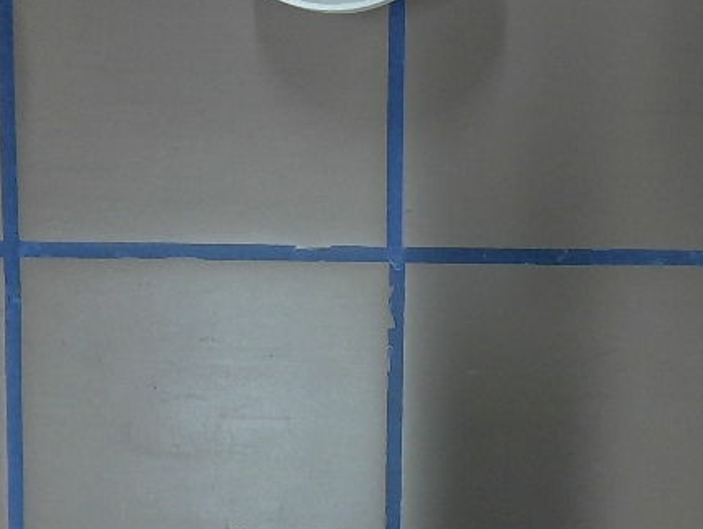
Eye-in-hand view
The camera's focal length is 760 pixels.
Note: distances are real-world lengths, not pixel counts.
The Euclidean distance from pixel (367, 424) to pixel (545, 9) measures 283 millimeters.
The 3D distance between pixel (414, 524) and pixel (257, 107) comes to 283 millimeters.
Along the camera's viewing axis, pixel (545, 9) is 464 millimeters out.
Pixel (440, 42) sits 471 millimeters from the camera.
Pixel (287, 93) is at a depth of 481 millimeters.
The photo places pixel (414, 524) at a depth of 491 millimeters.
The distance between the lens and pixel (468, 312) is 479 millimeters.
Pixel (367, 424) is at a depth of 489 millimeters.
